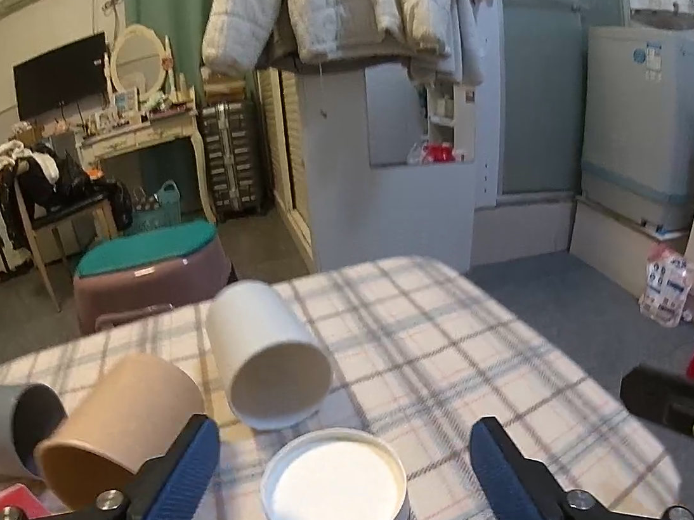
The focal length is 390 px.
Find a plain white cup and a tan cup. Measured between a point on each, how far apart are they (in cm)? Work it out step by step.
Plain white cup: at (274, 369), depth ≈ 23.8 cm
Tan cup: at (144, 400), depth ≈ 19.0 cm
Gap in the image plane ≈ 6.7 cm
Depth gap = 23.8 - 19.0 = 4.8 cm
Total distance = √(gap in the image plane² + depth gap²) = √(6.7² + 4.8²) = 8.2 cm
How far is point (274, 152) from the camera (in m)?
2.078
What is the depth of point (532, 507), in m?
0.069
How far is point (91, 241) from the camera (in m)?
2.165
